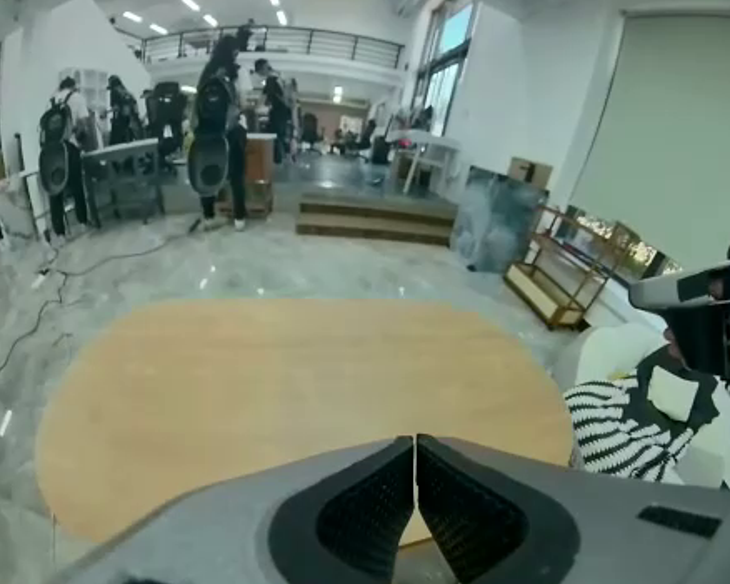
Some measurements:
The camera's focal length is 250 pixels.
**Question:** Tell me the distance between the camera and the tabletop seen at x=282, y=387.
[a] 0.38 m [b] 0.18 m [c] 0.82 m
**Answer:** a

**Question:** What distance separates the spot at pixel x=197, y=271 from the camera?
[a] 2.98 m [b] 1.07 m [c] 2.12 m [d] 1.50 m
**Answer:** d

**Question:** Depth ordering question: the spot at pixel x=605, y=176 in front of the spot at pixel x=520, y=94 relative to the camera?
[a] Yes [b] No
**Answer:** a

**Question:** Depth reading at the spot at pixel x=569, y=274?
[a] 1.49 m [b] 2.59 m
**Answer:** a

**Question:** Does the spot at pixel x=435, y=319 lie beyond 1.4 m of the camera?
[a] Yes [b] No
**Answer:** b

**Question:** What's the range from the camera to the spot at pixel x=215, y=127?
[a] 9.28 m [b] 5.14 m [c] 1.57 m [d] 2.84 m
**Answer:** c

